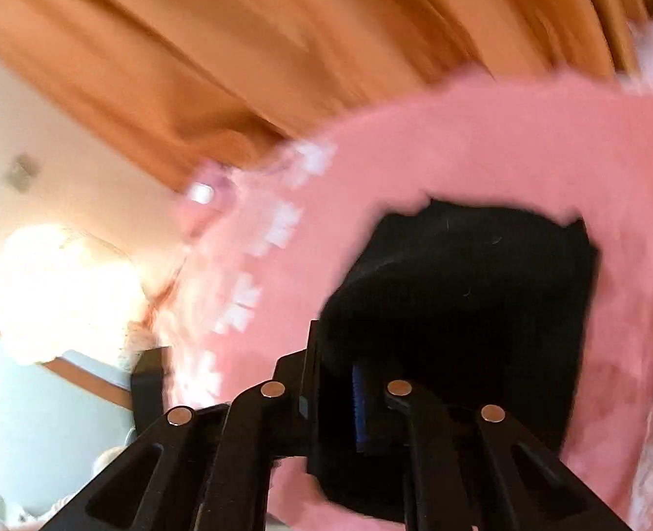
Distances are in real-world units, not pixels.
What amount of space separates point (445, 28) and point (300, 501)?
0.640 metres

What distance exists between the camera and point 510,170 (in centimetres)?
26.2

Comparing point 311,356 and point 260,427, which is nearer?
point 260,427

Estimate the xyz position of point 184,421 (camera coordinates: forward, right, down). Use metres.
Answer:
(0.066, -0.038, 0.041)

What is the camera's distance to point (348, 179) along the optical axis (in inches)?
17.48

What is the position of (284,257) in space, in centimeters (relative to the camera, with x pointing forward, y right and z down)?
(45.6, -6.3, -1.2)

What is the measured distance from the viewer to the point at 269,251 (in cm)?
49.3

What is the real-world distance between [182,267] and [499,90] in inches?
32.40

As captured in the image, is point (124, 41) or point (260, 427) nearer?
point (260, 427)

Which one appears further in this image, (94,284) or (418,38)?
(94,284)

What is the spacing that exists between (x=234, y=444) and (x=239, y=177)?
70.4 centimetres

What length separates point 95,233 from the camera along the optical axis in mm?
668

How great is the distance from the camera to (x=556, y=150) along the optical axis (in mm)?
229

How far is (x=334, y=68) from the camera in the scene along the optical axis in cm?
41.1

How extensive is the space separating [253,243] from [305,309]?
0.761 ft

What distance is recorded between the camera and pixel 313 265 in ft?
1.312

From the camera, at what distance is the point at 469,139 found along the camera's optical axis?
31.7 centimetres
